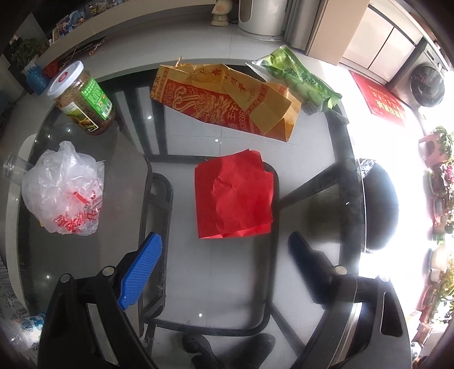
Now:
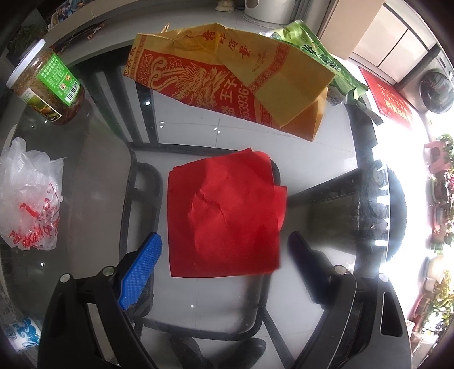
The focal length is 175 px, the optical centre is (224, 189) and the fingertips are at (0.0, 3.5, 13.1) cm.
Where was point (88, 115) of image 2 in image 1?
[118, 128]
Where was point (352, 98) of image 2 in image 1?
[326, 107]
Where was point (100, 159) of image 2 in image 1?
[125, 166]
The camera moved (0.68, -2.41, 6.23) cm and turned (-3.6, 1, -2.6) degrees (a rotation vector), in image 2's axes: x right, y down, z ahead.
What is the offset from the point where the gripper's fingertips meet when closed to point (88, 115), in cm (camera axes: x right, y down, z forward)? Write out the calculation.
Match in image 1: (118, 128)
Lens distortion: too large to triangulate
Depth ≈ 17.1 cm
Right of the camera ≈ -19.0 cm
Down from the camera ≈ -10.4 cm
From the fingertips = (right, down, depth) - fingertips = (-19.0, -10.4, 17.1) - (0.0, 3.5, 13.1) = (-19.0, -13.9, 4.0) cm
Would the fingertips close on that exact spot? no
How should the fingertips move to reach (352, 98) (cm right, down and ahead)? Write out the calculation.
Match in image 1: (326, 107)
Lens distortion: too large to triangulate
Depth ≈ 14.1 cm
Right of the camera ≈ 15.0 cm
Down from the camera ≈ -10.7 cm
From the fingertips = (right, down, depth) - fingertips = (15.0, -10.7, 14.1) - (0.0, 3.5, 13.1) = (15.0, -14.2, 1.0) cm
Would the fingertips close on that exact spot? no
